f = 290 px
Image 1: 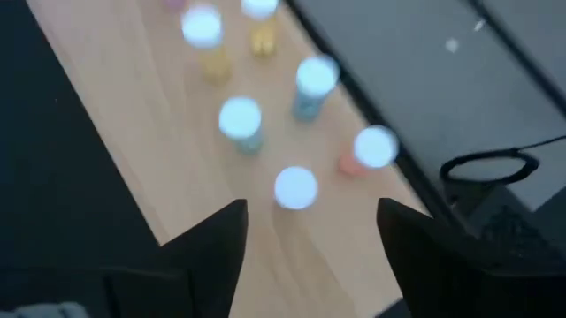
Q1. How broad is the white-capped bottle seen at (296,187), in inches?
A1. about 1.1 inches

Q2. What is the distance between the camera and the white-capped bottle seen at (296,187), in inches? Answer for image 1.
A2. about 6.9 inches

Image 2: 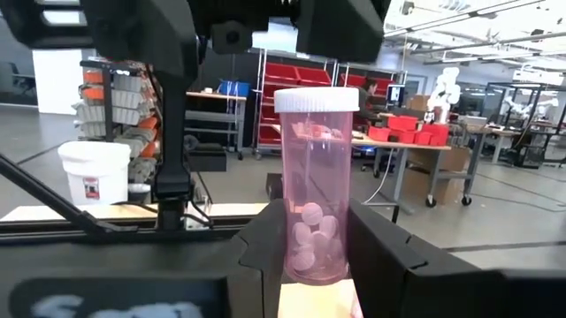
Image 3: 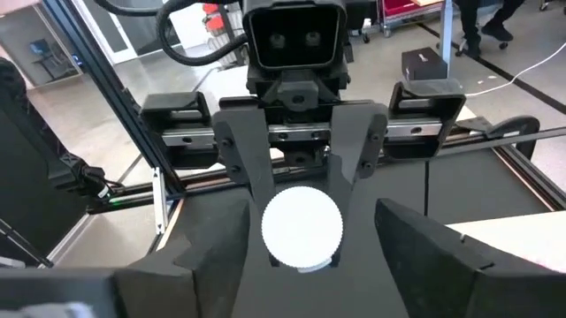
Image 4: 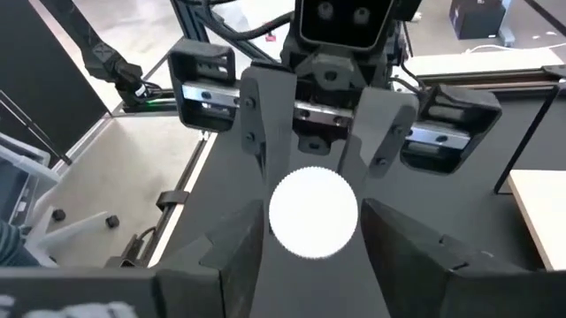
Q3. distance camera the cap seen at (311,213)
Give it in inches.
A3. about 3.3 inches

